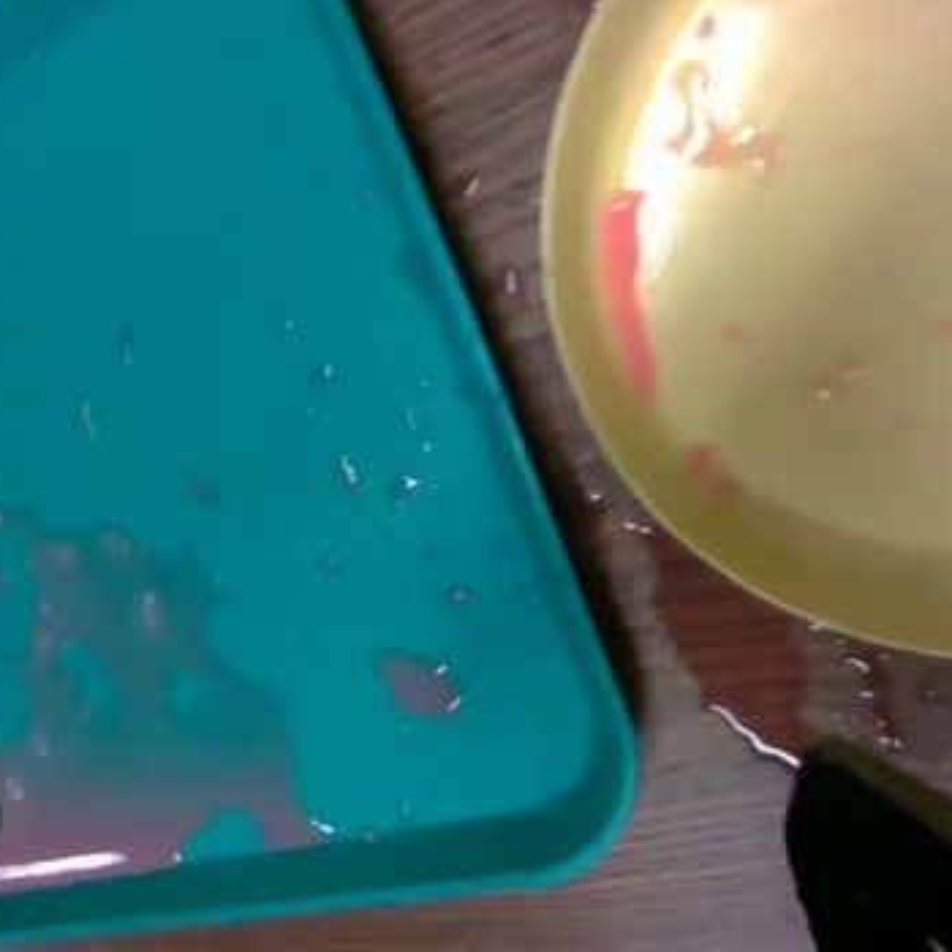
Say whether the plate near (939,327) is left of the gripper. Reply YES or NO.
NO.
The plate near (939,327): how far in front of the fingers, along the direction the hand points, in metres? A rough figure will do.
About 0.12 m, forward only.
